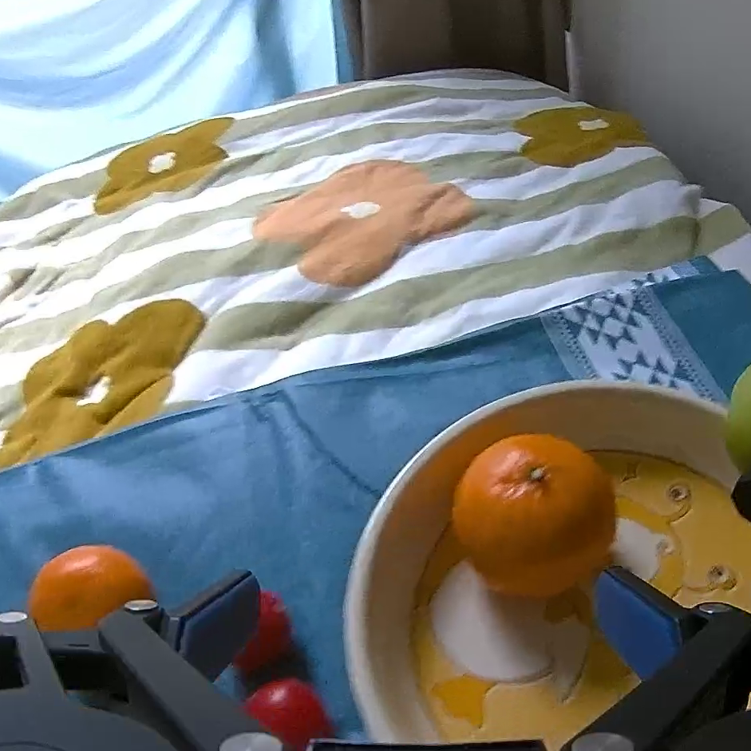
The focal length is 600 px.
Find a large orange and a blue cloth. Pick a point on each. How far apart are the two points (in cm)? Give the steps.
Large orange: pixel (532, 514), depth ~ 19.6 cm
Blue cloth: pixel (164, 9), depth ~ 100.1 cm
Gap in the image plane ~ 120.3 cm
Depth gap = 100.1 - 19.6 = 80.5 cm
Total distance = sqrt(gap in the image plane**2 + depth gap**2) = sqrt(120.3**2 + 80.5**2) = 144.7 cm
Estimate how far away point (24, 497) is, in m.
0.279
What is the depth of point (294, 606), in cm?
23.5
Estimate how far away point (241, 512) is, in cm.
26.5
